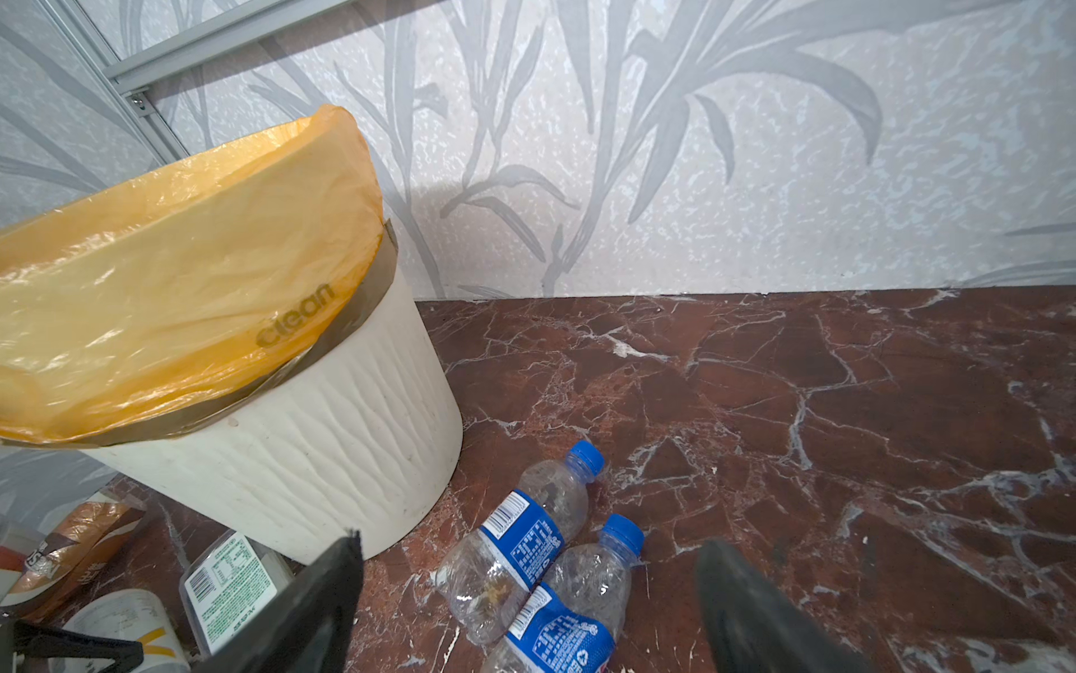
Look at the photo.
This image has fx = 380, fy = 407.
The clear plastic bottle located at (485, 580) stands 6.0 cm high.
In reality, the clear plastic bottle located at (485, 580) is 5.5 cm wide.
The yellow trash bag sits 16.6 cm from the camera.
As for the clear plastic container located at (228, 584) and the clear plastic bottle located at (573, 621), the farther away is the clear plastic container.
